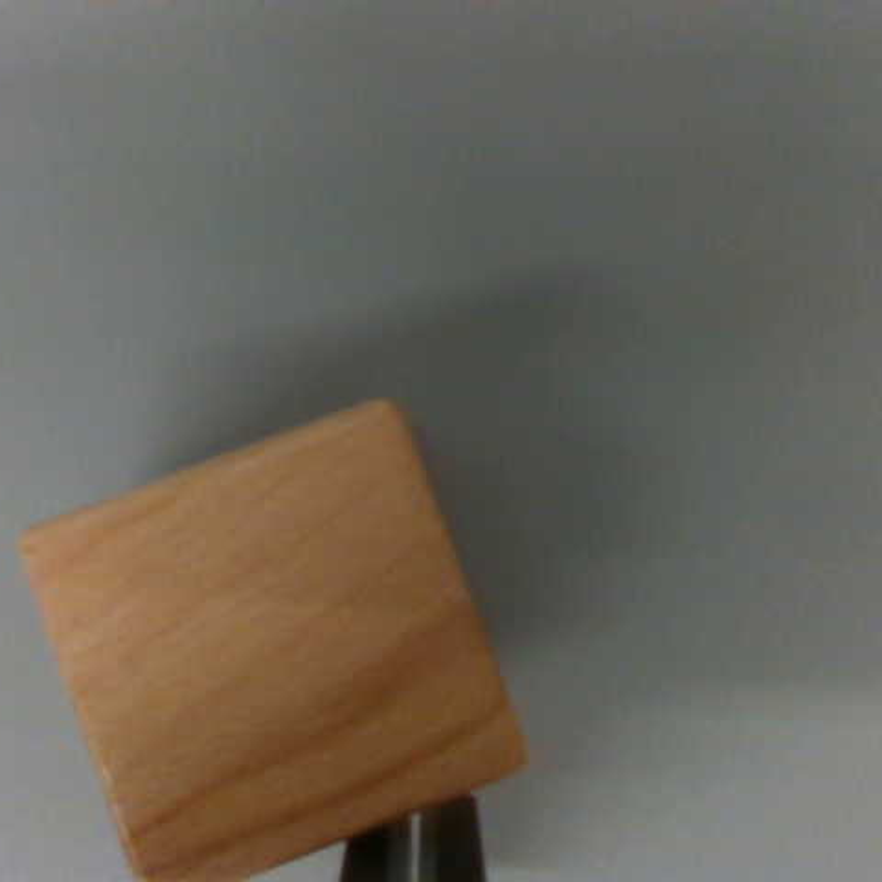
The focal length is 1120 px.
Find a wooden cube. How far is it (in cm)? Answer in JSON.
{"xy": [278, 666], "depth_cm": 11.6}
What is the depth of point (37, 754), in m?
0.161
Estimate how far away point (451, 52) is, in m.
0.160
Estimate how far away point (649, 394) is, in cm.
16.2
